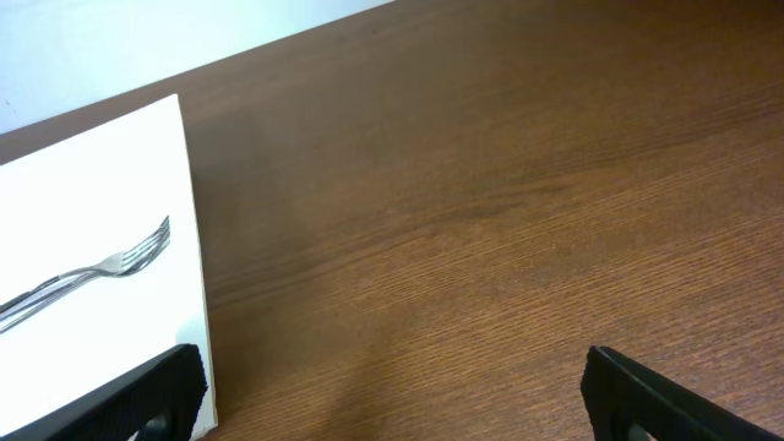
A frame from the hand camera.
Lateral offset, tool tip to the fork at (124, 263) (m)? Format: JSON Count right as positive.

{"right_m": -0.211}

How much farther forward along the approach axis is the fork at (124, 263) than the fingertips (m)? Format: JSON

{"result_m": 0.197}

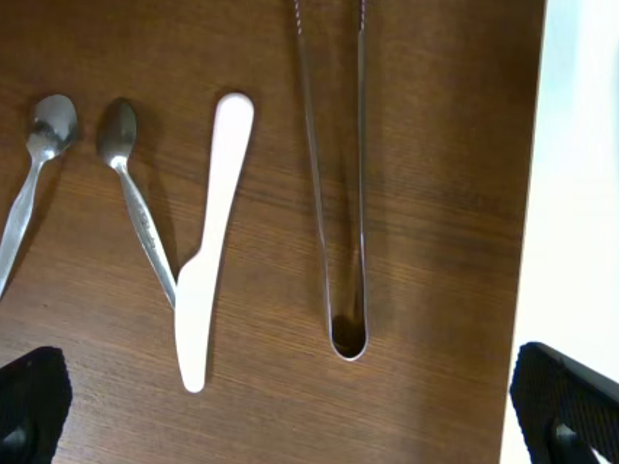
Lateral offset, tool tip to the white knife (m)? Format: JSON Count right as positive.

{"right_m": -0.056}

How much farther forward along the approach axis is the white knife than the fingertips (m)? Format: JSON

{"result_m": 0.159}

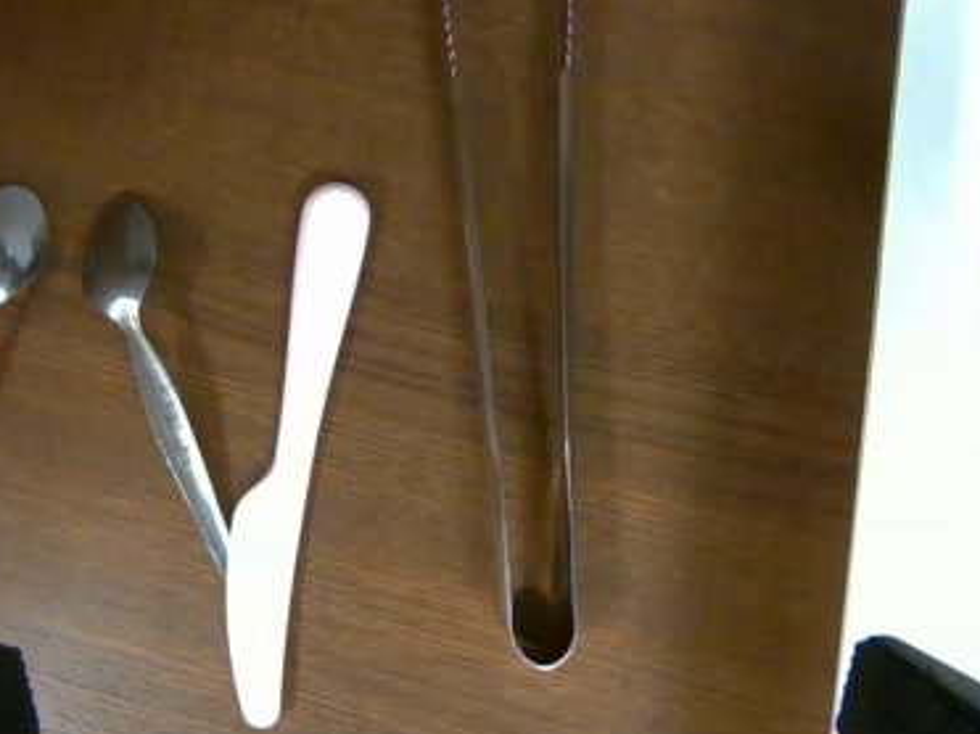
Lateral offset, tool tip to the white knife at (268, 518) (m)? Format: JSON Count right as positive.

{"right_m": -0.056}

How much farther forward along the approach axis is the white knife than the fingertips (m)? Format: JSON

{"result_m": 0.159}

